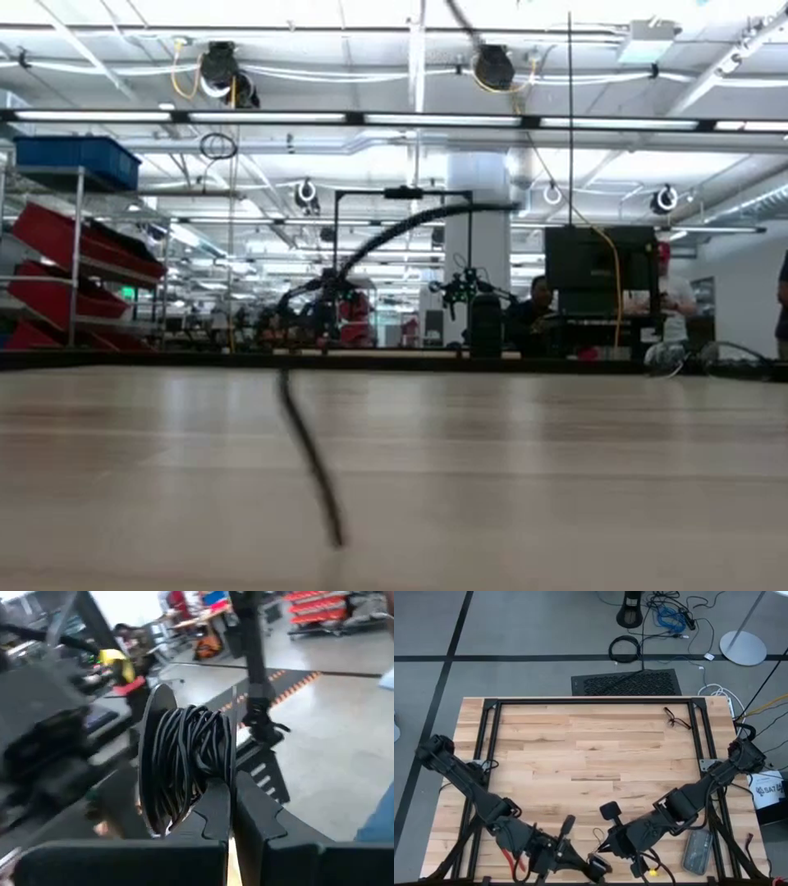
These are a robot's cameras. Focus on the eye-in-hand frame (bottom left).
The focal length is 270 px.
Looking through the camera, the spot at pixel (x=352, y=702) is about 198.1 centimeters away.
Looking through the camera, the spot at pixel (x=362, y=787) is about 131.7 centimeters away.
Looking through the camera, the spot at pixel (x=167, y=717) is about 12.8 centimeters away.
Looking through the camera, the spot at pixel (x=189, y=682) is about 411.8 centimeters away.
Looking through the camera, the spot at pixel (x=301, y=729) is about 197.9 centimeters away.
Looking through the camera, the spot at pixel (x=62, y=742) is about 15.1 centimeters away.
